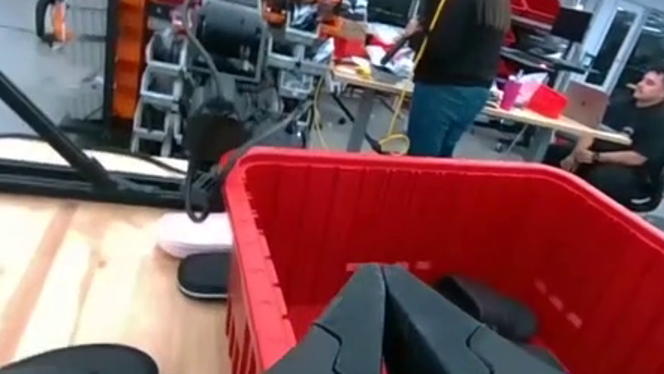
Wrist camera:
(1) How far away from the viewer does the table @ x=543, y=120 sit?
Solution: 2.50 m
(2) How far away from the viewer does point x=386, y=14 sit?
Solution: 4.52 m
(3) How far away from the viewer does point x=657, y=97 sit?
Solution: 2.75 m
(4) How far away from the viewer does point x=59, y=92 sit?
Solution: 2.99 m
(5) How far away from the viewer does point x=18, y=252 sit?
Solution: 0.57 m
(6) How far away from the viewer does point x=23, y=54 sit?
Solution: 3.50 m
